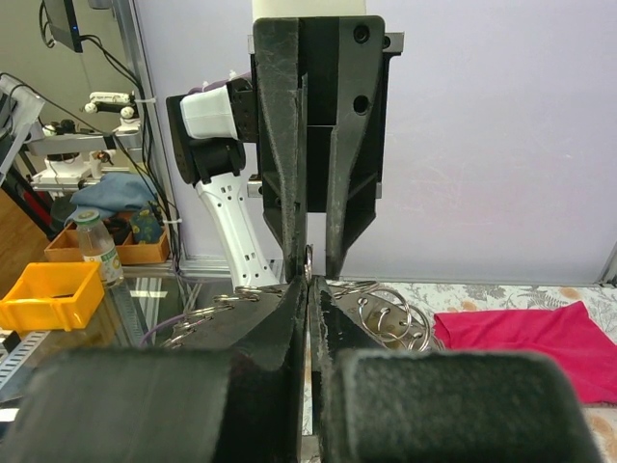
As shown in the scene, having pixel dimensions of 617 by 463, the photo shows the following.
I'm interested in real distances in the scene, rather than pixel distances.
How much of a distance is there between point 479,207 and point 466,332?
0.935 feet

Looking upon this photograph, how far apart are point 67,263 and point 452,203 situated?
2.643ft

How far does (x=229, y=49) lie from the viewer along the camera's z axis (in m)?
0.669

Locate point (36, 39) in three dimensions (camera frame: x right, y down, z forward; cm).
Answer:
(-145.9, -104.1, 197.5)

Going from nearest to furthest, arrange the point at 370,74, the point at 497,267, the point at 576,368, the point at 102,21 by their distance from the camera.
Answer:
the point at 370,74
the point at 576,368
the point at 102,21
the point at 497,267

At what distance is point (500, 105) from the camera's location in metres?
0.703

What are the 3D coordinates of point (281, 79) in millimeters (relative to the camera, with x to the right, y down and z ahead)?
(-14, -72, 172)

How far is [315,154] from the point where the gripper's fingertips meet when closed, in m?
0.084

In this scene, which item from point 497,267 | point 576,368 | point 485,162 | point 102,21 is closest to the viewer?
point 576,368

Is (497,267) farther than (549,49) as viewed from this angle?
Yes

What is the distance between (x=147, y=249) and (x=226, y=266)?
18.2 cm

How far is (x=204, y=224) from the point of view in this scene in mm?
866

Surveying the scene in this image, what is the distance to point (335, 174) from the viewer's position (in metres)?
0.162

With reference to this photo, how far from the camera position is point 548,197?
2.600 ft

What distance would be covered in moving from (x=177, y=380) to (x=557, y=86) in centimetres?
84.3

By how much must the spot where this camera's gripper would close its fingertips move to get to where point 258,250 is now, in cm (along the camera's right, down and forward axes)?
(-7.9, 0.3, 41.9)

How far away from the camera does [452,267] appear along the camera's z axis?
2.950ft

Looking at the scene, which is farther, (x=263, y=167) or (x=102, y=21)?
(x=102, y=21)

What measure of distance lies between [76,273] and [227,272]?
0.991ft

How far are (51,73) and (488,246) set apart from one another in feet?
7.808

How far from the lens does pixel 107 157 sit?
1262mm

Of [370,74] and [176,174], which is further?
[176,174]

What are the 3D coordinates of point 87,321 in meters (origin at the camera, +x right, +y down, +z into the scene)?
(-0.431, 0.164, 0.716)

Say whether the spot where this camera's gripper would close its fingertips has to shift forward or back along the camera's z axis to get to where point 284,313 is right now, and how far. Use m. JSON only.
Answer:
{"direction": "back", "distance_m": 0.047}

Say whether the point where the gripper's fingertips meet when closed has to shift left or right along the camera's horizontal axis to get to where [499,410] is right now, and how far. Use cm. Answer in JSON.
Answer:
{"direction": "right", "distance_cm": 1.6}

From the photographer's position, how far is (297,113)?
0.170 meters

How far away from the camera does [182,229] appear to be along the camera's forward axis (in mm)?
870
